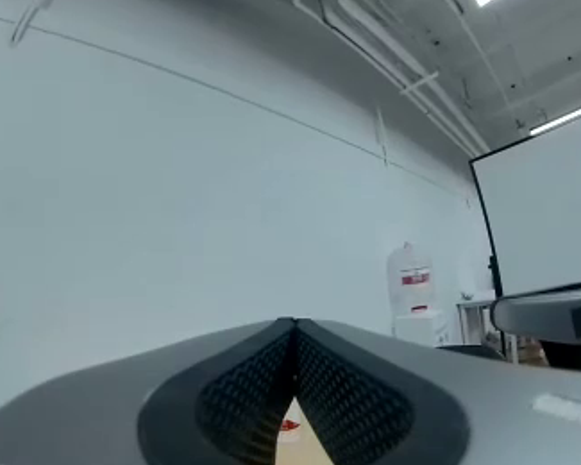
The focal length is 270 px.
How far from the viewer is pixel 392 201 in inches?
82.03

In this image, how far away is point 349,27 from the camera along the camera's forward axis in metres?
1.435

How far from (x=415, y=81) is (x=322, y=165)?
4.203 feet

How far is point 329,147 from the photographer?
5.592ft

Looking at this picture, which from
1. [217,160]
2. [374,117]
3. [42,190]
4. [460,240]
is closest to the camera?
[42,190]

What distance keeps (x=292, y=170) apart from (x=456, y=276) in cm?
232.8

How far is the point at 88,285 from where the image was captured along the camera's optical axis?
0.758 meters

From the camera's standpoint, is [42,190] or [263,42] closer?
[42,190]

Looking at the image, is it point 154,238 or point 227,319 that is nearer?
point 154,238

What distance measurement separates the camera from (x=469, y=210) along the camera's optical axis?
11.666ft

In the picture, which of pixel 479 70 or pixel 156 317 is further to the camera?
pixel 479 70

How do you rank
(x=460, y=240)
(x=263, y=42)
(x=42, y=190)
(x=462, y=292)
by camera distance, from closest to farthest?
(x=42, y=190) → (x=263, y=42) → (x=462, y=292) → (x=460, y=240)

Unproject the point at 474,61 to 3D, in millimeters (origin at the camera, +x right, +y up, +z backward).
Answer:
(2404, 2130, -2646)

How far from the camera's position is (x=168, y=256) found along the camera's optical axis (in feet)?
3.122

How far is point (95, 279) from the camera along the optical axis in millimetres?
775

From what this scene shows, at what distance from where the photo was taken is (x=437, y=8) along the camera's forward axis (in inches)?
77.42

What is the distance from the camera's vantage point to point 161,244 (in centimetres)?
94.2

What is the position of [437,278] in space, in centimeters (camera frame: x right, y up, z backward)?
(134.3, -44.6, -232.8)

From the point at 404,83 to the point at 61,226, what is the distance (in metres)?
2.420

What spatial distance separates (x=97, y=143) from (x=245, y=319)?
0.894 metres

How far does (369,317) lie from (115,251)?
4.552 ft

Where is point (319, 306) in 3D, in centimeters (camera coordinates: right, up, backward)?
(14.4, -38.0, -136.8)

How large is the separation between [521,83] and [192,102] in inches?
182.59
